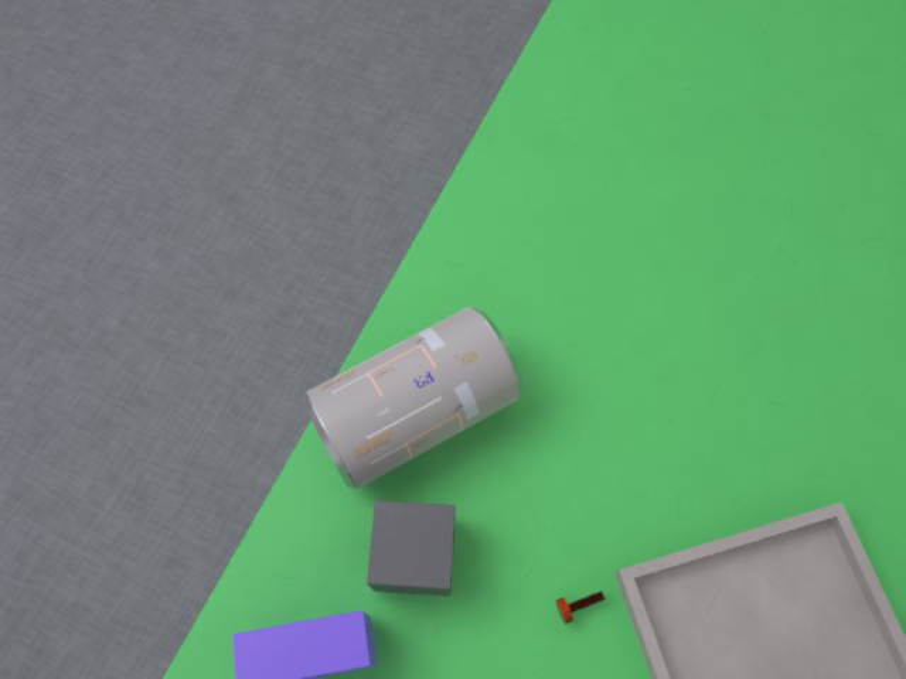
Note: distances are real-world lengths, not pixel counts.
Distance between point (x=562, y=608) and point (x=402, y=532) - 10.5 cm
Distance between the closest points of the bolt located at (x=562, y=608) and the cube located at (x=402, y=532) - 6.2 cm
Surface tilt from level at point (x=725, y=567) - 0 degrees
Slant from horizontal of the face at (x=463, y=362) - 12 degrees
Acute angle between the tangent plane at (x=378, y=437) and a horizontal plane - 38 degrees
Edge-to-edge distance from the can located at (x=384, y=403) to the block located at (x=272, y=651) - 7.0 cm
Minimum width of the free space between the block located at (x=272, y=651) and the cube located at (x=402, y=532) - 1.4 cm
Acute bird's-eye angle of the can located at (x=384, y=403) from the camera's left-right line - 30 degrees
